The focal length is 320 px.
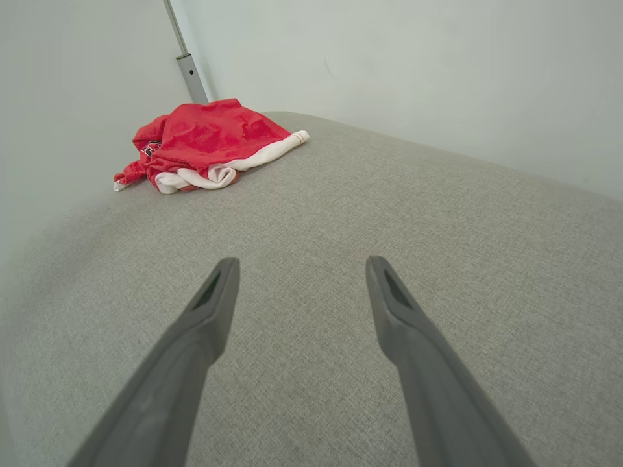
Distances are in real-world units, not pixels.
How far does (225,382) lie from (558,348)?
0.191m

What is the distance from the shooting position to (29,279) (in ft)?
1.047

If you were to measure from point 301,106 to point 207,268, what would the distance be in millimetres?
549

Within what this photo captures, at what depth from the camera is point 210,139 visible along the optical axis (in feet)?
1.246

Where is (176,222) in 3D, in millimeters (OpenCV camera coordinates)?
(-135, -11, 318)

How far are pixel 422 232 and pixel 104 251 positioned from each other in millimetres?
299

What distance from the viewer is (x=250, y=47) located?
723 mm

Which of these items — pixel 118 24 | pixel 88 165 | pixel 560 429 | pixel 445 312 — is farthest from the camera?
pixel 88 165

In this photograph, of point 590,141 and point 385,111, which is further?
point 385,111

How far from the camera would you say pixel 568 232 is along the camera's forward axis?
234 mm

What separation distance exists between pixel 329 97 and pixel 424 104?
208 mm

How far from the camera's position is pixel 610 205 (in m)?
0.266

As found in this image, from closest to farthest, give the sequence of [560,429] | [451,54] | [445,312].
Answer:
[560,429] → [445,312] → [451,54]

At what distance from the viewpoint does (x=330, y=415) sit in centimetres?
16.7

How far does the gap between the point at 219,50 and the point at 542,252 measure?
864 mm

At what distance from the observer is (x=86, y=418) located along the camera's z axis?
0.654 ft

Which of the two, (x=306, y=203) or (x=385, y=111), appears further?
(x=385, y=111)

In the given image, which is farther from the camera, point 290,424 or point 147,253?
point 147,253

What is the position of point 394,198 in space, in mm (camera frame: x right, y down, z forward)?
(75, -31, 288)

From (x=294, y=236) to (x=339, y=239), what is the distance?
3.9cm

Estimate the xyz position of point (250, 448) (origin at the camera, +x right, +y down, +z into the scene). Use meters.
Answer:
(-0.032, 0.112, 0.165)

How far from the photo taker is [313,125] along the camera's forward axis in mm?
462

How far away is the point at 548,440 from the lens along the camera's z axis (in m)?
0.143
